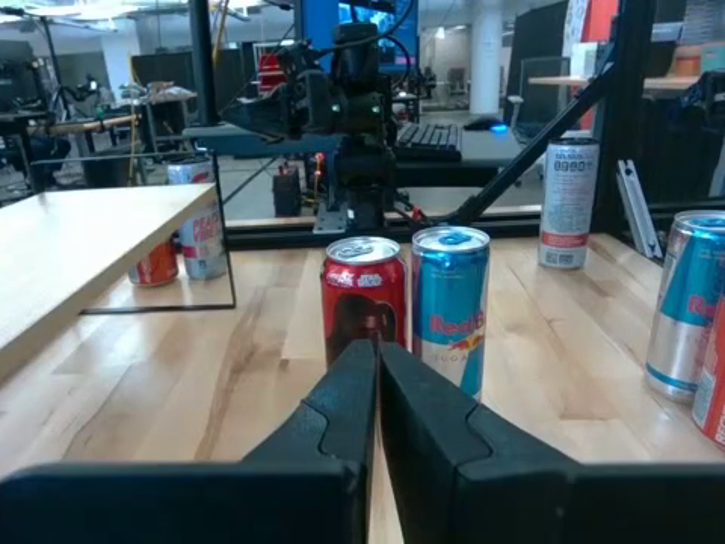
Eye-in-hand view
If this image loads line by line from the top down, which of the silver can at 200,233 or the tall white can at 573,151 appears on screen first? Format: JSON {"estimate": "the tall white can"}
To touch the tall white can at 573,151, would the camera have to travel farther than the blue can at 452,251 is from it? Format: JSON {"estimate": "yes"}
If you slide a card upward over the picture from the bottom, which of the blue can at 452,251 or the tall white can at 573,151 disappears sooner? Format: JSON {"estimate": "the blue can"}
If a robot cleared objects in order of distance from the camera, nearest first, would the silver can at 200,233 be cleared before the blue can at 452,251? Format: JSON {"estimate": "no"}
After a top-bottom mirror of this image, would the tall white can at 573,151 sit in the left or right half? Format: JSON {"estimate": "right"}
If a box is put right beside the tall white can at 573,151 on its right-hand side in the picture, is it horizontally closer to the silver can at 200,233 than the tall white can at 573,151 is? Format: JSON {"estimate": "no"}
